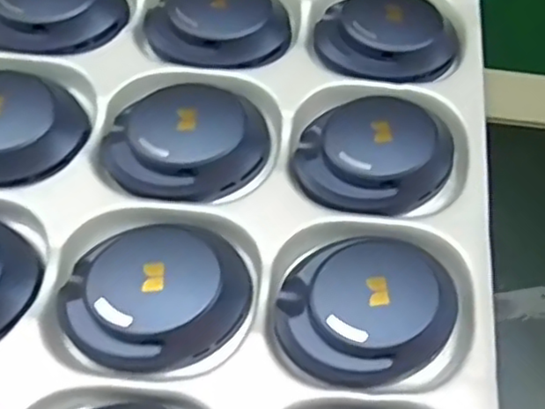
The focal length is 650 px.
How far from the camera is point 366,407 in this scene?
0.32 meters

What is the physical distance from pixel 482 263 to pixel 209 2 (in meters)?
0.23

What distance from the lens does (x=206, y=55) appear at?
1.397ft

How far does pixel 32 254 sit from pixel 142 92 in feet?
0.37

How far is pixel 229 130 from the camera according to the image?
1.265 feet

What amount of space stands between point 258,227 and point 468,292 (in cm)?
12.0

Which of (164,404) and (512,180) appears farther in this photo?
(512,180)

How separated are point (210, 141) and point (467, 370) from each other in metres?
0.19

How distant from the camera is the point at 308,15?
0.44 meters

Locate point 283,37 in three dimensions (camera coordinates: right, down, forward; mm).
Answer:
(8, -114, 443)

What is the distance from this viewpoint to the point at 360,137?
14.49 inches

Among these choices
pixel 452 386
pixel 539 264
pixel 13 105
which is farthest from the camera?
pixel 13 105

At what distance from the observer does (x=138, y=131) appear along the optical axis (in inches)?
15.21

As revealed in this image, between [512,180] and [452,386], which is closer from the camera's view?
[452,386]

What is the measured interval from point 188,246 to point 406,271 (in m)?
0.11

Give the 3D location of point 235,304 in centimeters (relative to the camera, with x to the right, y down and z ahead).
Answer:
(-1.8, 5.3, 36.0)

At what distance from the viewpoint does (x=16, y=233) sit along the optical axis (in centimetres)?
39.2

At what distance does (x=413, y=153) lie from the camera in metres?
0.36

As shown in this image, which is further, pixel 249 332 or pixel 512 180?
pixel 512 180

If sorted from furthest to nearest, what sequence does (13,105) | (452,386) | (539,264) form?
(13,105) > (539,264) > (452,386)

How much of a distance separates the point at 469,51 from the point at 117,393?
0.952 ft

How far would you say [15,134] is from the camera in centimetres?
39.9

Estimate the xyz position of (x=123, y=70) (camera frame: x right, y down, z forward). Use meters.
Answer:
(-0.092, -0.085, 0.425)
